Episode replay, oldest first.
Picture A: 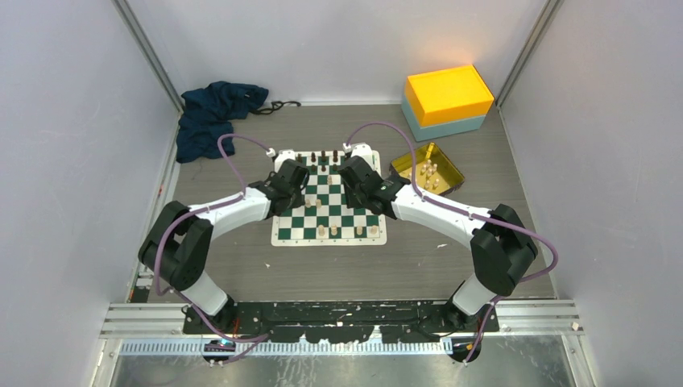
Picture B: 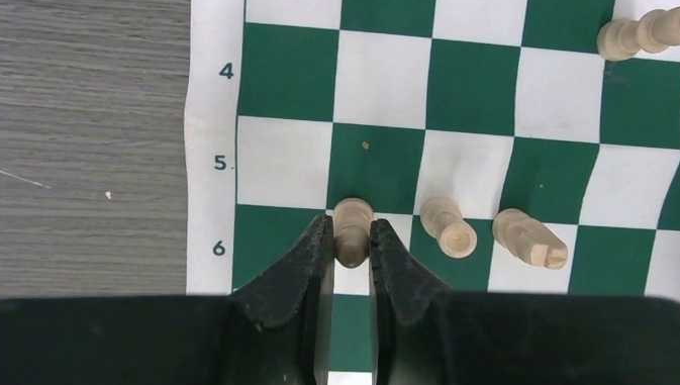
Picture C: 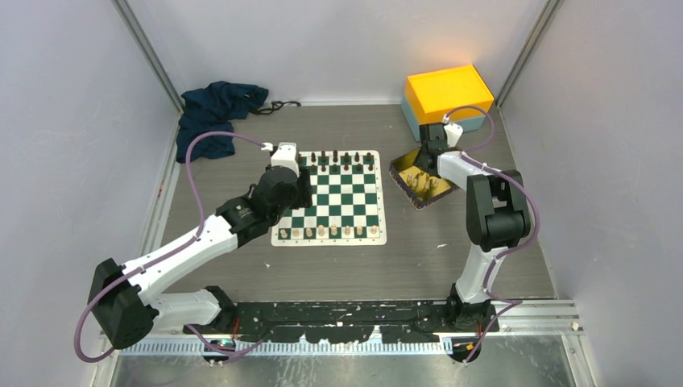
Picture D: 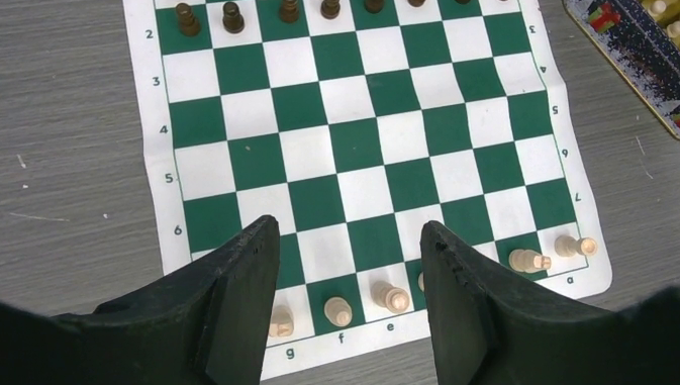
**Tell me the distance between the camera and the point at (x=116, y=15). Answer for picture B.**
roughly 16.7cm

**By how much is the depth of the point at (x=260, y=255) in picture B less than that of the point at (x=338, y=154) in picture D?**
14.1cm

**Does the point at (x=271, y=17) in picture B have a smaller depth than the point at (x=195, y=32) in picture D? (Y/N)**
Y

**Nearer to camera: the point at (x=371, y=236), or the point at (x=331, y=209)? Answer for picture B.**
the point at (x=371, y=236)

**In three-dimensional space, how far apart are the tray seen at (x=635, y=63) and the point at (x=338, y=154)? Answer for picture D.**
roughly 26.0cm

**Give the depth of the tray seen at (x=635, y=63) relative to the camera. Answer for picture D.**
roughly 34.9cm

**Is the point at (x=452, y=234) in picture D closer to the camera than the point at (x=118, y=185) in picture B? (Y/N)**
Y

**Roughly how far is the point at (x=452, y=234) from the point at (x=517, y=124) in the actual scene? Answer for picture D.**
roughly 26.4cm

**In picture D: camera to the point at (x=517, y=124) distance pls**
roughly 34.8cm

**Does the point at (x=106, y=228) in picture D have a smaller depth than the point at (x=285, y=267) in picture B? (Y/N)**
N

